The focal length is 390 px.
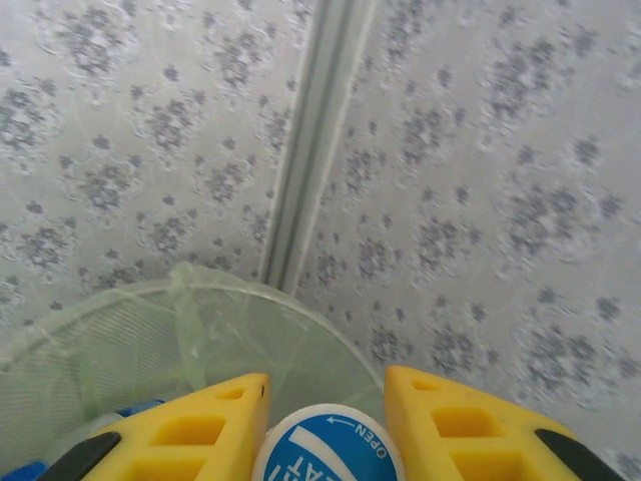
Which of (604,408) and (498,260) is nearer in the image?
(604,408)

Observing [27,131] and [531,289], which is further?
[27,131]

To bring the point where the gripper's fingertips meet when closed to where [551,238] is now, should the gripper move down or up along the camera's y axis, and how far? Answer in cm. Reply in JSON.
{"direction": "up", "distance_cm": 3.7}

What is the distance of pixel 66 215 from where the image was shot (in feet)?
1.210

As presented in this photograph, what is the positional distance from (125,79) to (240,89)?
9.9 cm

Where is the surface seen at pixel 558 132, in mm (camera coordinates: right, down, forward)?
(135, -62, 221)

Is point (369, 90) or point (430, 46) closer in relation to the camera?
point (430, 46)

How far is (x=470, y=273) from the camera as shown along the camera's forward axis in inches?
11.27

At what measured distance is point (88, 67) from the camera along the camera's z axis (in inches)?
11.98

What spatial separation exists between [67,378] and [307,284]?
0.937ft

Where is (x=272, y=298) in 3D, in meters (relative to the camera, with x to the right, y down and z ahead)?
(-0.040, 0.047, 0.320)

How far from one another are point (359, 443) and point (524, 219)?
21.5cm

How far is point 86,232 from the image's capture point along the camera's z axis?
389 millimetres

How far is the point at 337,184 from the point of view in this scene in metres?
0.418

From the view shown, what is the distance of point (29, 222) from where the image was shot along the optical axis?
0.357 m

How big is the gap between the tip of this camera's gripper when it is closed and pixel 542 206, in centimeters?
20.0

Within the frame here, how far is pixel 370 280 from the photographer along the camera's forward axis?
0.392m

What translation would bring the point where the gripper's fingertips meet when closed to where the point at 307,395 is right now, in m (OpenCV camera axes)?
(-0.013, 0.100, 0.248)

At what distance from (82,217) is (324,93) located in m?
0.264

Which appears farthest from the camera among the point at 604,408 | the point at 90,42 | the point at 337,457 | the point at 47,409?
the point at 90,42

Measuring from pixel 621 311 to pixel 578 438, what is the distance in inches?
3.40

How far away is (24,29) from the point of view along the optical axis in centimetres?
27.4

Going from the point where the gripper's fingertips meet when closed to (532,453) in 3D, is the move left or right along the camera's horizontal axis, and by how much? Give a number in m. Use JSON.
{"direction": "right", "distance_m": 0.029}

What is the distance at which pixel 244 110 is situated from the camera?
386 millimetres

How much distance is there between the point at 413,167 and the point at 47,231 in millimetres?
345

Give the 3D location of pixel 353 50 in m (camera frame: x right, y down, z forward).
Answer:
(0.029, -0.175, 0.359)

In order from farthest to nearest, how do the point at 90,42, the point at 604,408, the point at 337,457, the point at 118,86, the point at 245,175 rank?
the point at 245,175
the point at 118,86
the point at 90,42
the point at 604,408
the point at 337,457
